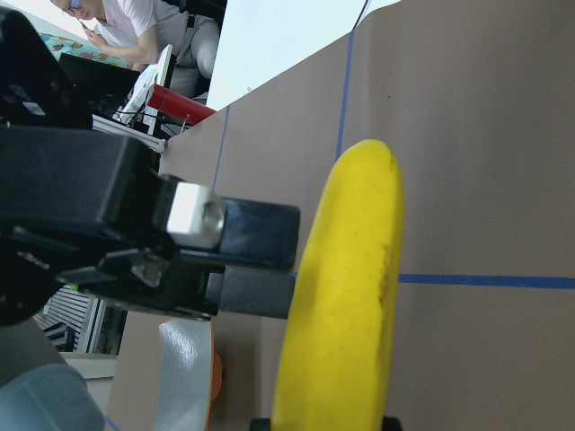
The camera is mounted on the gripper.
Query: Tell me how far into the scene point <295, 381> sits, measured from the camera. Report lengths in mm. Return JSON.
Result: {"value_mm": 130}
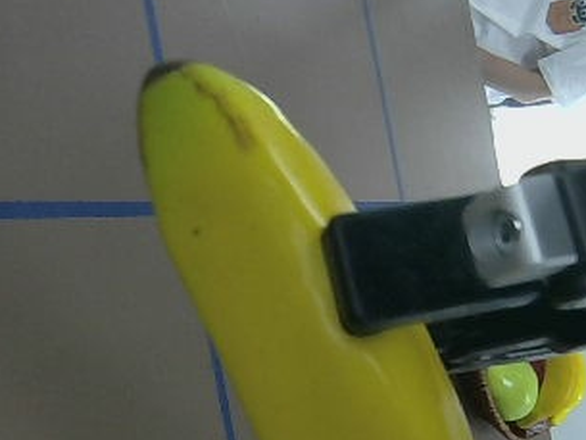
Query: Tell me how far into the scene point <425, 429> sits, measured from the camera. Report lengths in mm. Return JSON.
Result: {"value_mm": 176}
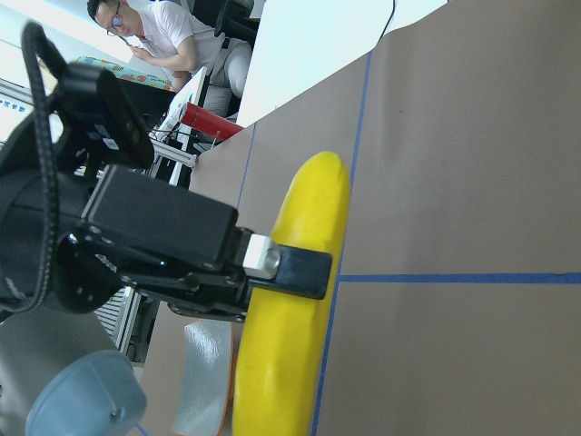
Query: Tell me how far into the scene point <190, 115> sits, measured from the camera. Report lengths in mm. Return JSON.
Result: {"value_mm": 1189}
